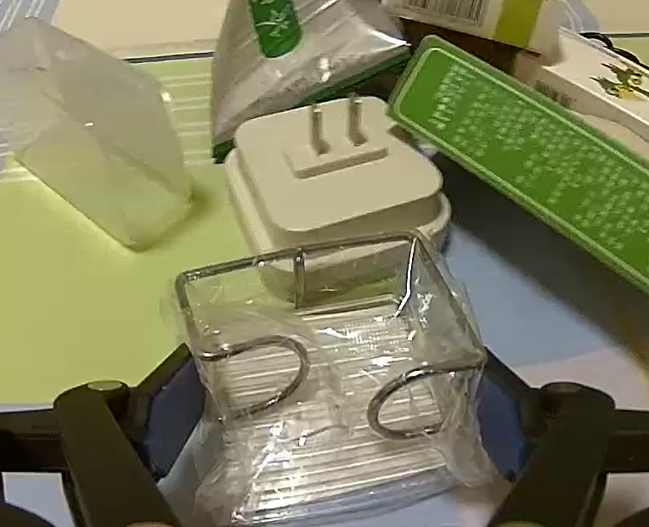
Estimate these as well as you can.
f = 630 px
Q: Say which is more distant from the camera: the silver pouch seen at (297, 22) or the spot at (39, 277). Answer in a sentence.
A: Between the silver pouch seen at (297, 22) and the spot at (39, 277), the object deeper in the scene is the silver pouch seen at (297, 22).
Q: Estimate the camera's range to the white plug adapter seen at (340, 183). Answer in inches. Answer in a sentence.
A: The white plug adapter seen at (340, 183) lies at roughly 7.6 in from the camera.
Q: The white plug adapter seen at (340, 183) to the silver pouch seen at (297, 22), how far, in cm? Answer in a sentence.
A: The direct distance between the white plug adapter seen at (340, 183) and the silver pouch seen at (297, 22) works out to 8.4 cm.
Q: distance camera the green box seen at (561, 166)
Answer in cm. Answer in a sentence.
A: From where the picture was taken, the green box seen at (561, 166) is about 17.1 cm away.
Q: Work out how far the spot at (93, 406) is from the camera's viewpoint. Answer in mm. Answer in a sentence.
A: From where the picture was taken, the spot at (93, 406) is about 97 mm away.
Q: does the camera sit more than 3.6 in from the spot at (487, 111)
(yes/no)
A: Yes.
